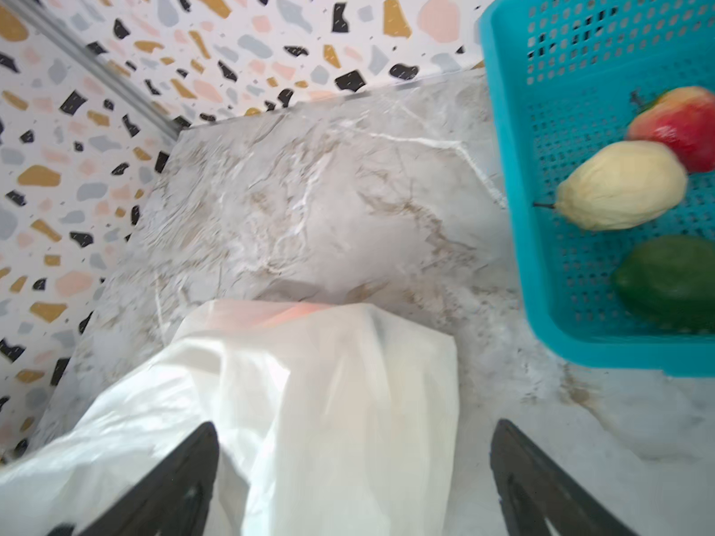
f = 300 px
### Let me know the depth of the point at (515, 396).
275 mm

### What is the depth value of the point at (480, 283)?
323 mm

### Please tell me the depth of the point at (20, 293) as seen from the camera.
582 mm

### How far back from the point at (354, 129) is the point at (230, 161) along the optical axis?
119 mm

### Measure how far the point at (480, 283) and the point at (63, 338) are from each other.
837 mm

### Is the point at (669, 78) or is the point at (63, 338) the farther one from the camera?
the point at (63, 338)

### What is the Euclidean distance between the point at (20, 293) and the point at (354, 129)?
708 mm

